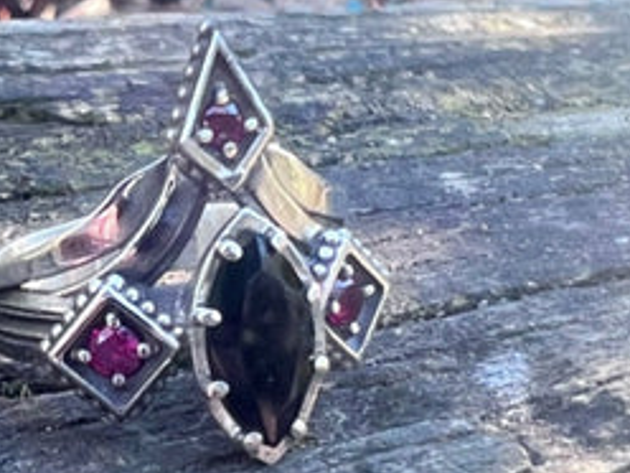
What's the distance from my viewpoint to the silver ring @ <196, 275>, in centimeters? 13.4 centimeters
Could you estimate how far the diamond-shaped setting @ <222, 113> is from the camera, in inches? 5.4 inches
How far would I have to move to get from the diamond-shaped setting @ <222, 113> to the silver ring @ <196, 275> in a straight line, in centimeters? 1.1 centimeters
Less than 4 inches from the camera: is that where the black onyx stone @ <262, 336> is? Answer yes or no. no
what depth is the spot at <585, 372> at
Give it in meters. 0.136 meters
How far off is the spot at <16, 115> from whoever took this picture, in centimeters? 16.0 centimeters
